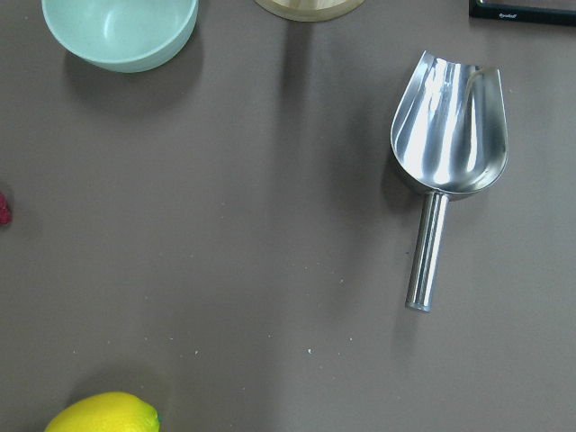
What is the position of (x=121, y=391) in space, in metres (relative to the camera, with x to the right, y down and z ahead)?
(-0.143, 0.151, 0.355)

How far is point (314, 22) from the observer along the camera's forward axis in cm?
40.6

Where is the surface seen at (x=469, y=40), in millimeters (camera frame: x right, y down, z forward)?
(173, -168, 400)

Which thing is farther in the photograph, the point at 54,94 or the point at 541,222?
the point at 54,94

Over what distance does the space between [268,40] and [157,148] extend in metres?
0.150

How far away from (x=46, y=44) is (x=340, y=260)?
13.94 inches

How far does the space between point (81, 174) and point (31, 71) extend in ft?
0.388

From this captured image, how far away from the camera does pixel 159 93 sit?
1.302ft

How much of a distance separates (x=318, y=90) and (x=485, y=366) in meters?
0.286

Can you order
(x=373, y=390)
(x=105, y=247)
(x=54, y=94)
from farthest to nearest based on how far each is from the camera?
(x=54, y=94) > (x=105, y=247) > (x=373, y=390)

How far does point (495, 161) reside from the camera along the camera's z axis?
0.342 m

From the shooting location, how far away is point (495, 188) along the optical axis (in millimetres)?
376

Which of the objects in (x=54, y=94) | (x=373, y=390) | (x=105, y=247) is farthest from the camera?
(x=54, y=94)

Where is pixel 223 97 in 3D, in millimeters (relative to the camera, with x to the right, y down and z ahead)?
(-62, -111, 395)

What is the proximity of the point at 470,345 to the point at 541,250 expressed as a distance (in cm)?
10.5

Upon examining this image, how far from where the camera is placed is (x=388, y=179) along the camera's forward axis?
37.9 cm

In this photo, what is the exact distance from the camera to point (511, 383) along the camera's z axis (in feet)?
1.146

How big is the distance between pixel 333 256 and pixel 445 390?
0.477 ft

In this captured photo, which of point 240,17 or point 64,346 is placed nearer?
point 64,346

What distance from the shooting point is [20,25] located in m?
0.411

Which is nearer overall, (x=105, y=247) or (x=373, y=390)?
(x=373, y=390)

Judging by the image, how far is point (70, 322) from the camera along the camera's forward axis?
14.34 inches

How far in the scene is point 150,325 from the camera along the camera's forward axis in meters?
0.363
